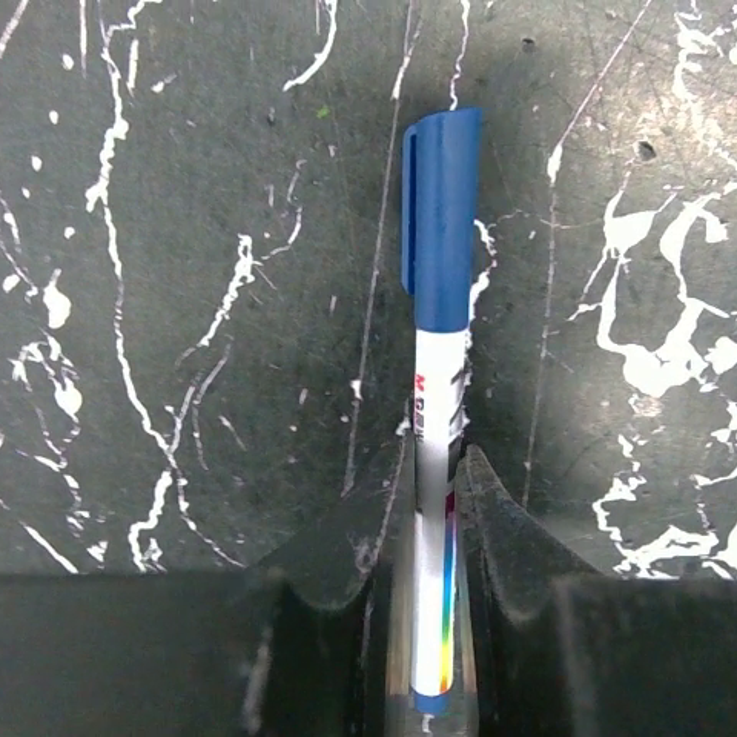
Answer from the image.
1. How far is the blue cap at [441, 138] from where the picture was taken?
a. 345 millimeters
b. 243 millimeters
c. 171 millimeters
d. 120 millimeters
d
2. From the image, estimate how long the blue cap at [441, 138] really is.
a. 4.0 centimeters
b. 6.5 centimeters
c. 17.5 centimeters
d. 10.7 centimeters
a
